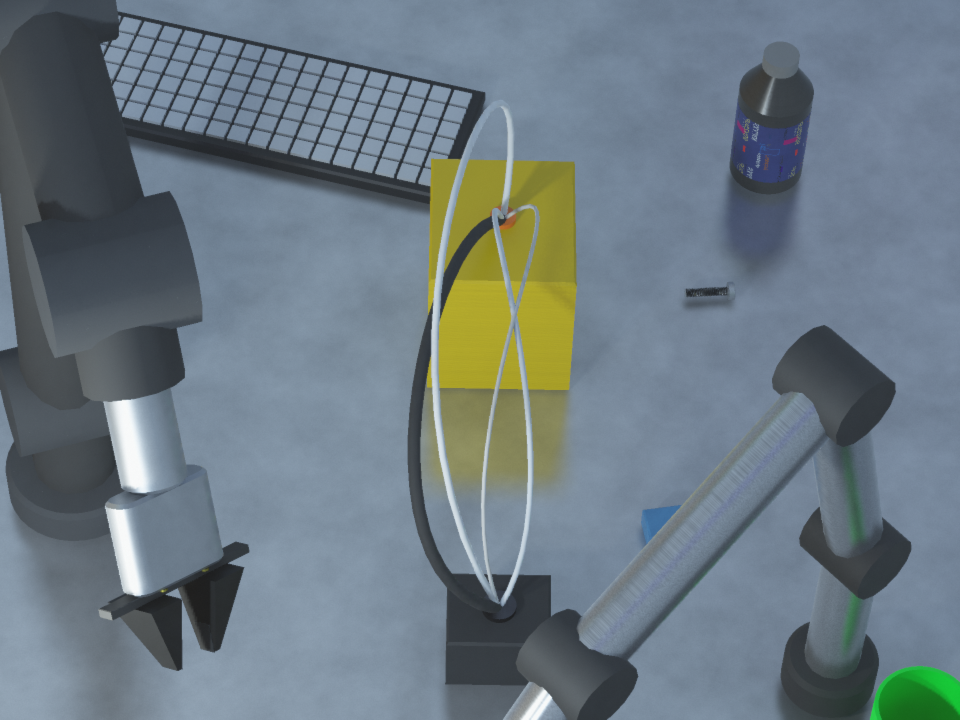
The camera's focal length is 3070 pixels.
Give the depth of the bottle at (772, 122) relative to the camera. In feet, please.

8.4

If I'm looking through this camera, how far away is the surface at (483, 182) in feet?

8.0

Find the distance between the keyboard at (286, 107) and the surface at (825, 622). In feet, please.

2.4

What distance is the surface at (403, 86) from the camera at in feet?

8.8

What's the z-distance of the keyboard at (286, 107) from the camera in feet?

8.7

